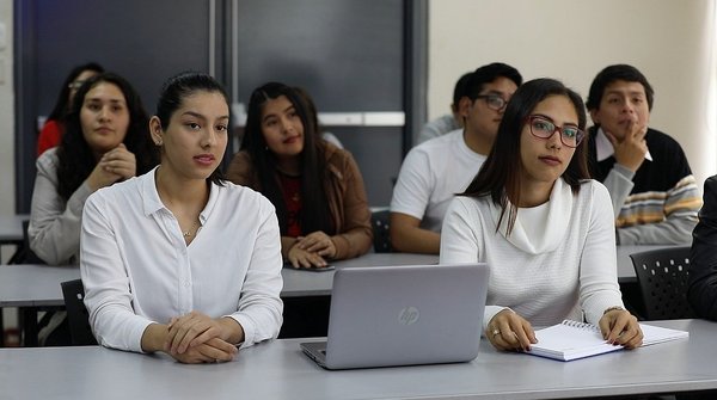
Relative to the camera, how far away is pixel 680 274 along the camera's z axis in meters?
3.30

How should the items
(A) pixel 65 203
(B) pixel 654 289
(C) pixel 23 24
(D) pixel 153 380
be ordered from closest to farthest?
(D) pixel 153 380, (B) pixel 654 289, (A) pixel 65 203, (C) pixel 23 24

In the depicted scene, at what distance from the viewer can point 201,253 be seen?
2643mm

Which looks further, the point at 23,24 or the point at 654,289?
the point at 23,24

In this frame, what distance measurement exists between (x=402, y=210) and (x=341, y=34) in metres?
2.33

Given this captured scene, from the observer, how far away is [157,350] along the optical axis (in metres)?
2.33

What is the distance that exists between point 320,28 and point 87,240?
3.74 metres

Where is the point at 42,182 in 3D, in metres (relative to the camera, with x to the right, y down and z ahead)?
(-1.15, -0.07, 3.88)

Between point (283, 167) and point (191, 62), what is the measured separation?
2.10 meters

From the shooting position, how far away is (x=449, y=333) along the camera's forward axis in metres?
2.26

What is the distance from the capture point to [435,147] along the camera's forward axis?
4180mm

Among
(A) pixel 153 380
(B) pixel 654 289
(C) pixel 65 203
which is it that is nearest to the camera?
(A) pixel 153 380

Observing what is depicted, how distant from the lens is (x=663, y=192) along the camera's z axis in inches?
171

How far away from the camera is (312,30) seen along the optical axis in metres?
6.11

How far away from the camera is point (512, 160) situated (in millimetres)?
2848

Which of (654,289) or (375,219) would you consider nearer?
(654,289)

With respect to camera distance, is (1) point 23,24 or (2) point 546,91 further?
(1) point 23,24

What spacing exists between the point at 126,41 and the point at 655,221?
307 centimetres

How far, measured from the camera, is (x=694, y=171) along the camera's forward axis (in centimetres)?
630

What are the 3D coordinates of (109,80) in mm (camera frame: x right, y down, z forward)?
(-927, -445, 3975)

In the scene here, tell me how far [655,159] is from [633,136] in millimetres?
184

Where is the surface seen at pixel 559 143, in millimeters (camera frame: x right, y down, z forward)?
(519, -145, 2756)

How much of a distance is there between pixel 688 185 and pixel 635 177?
218 mm
